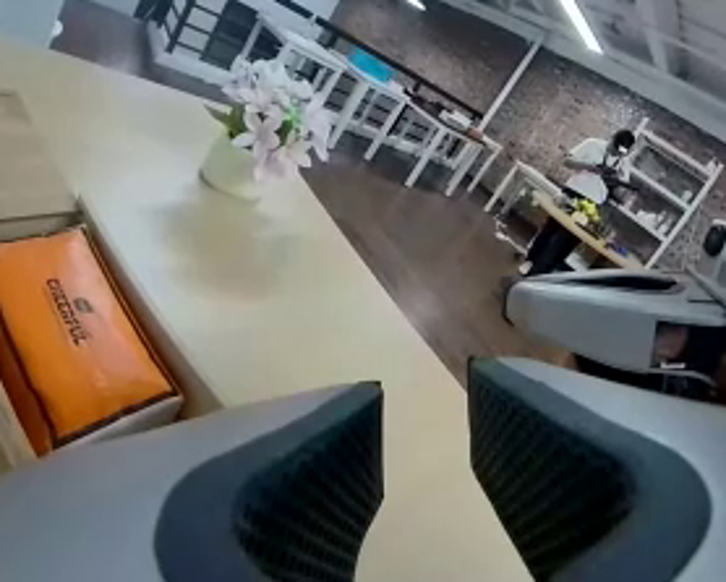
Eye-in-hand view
What's the camera's distance to the spot at pixel (669,19)?
Answer:
243 cm.
Is there a tissue pack in view?
Answer:
Yes.
Depth of the spot at pixel (408,3) from the viewer?
Answer:
438 cm.
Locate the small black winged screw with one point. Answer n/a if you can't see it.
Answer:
n/a
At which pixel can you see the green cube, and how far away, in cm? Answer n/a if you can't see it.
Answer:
n/a
